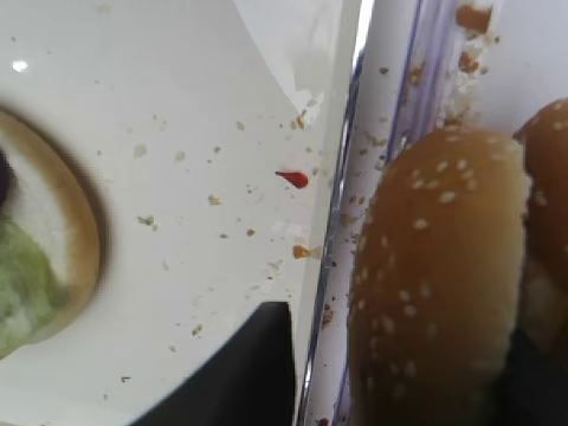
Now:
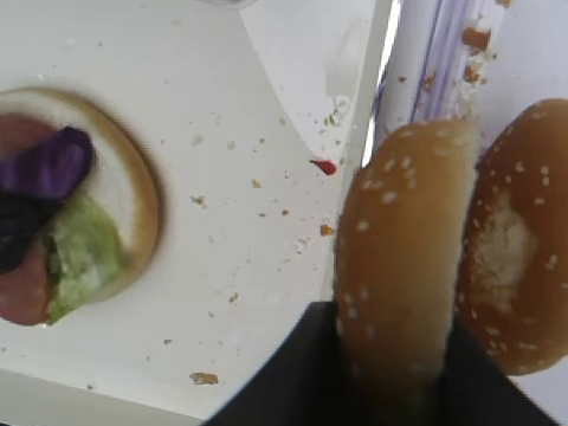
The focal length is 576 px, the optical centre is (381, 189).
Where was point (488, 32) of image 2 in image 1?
[488, 10]
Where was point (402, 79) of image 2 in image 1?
[384, 71]
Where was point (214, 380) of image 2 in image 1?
hidden
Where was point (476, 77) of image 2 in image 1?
[474, 66]
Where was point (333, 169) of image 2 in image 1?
[304, 181]
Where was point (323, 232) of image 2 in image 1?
[297, 254]
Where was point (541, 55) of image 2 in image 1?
[555, 36]
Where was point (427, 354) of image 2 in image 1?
on the gripper
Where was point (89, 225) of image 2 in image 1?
[14, 258]
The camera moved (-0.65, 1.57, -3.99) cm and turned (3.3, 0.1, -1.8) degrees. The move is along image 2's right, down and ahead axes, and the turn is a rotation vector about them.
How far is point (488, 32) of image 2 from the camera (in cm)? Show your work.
Match in image 1: (488, 10)
Lens distortion: small
Without the rotation = (488, 10) rotated by (-3.3, -0.1, 1.8) degrees = (490, 49)
Disparity in y = 49 - 32 = 17 px
Pixels from centre = 49 - 189 = -140 px
Depth = (focal length * move down - pixels from centre * move ahead) / disparity = (576 * 1.57 - (-140) * (-3.99)) / 17 = (904.32 - 558.6) / 17 = 345.72 / 17 = 20.3 cm
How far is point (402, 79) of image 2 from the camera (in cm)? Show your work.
Match in image 1: (384, 71)
Lens distortion: small
Without the rotation = (384, 71) rotated by (-3.3, -0.1, 1.8) degrees = (386, 105)
Disparity in y = 105 - 79 = 26 px
Pixels from centre = 105 - 189 = -84 px
Depth = (focal length * move down - pixels from centre * move ahead) / disparity = (576 * 1.57 - (-84) * (-3.99)) / 26 = (904.32 - 335.16) / 26 = 569.16 / 26 = 21.9 cm
